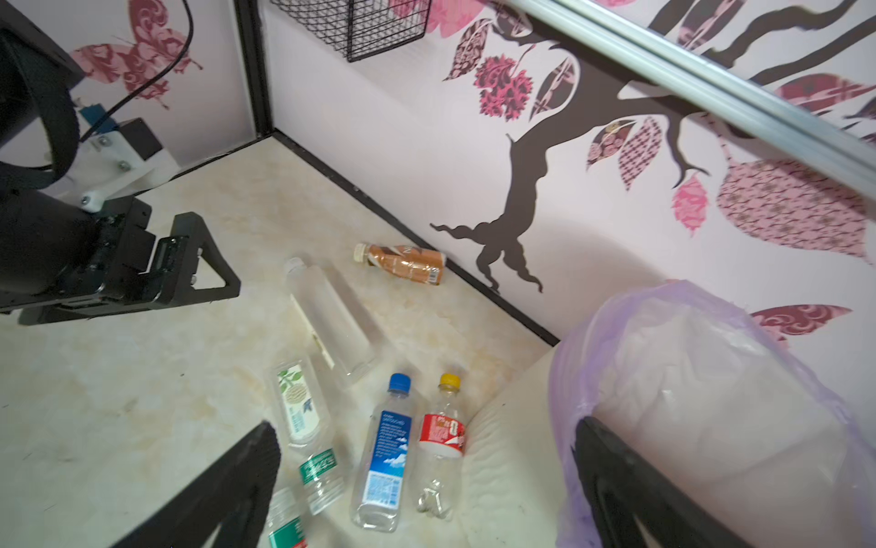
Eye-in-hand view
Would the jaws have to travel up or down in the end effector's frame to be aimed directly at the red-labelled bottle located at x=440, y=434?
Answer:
Down
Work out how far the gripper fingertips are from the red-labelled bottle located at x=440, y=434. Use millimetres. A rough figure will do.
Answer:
About 335 millimetres
